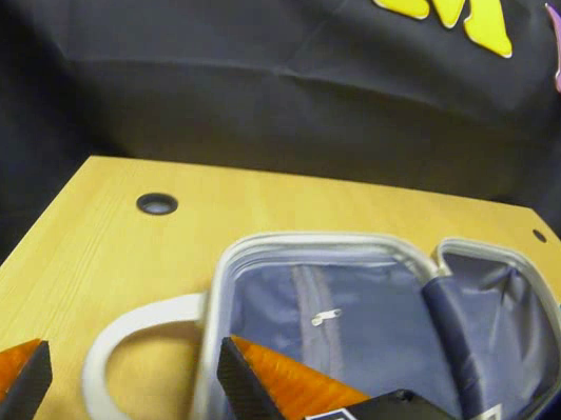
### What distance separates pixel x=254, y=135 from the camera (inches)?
19.2

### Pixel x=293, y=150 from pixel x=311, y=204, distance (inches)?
4.3

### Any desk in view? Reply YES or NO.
YES.

